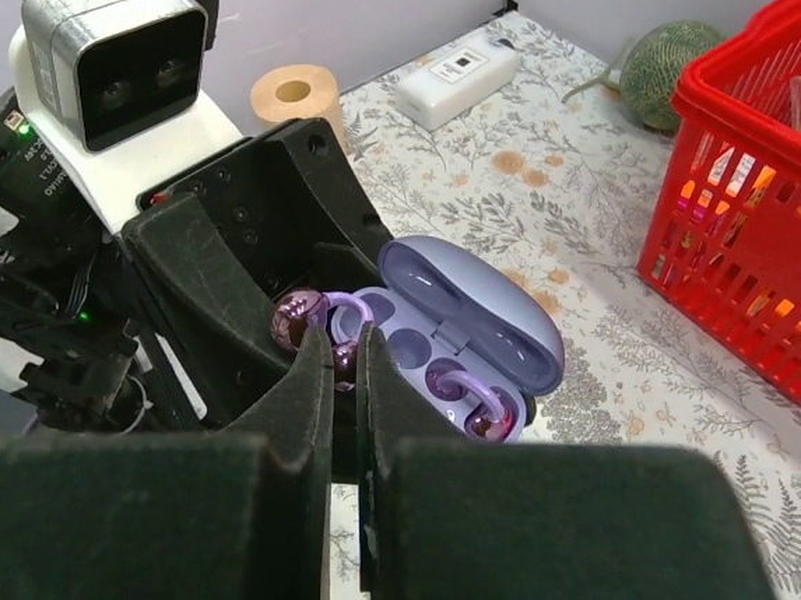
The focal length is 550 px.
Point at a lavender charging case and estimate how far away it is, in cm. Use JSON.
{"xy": [448, 313], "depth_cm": 15.9}
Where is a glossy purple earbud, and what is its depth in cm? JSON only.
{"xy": [302, 309], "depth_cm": 15.4}
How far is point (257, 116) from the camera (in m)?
0.61
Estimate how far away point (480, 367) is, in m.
0.16
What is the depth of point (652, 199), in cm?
62.8
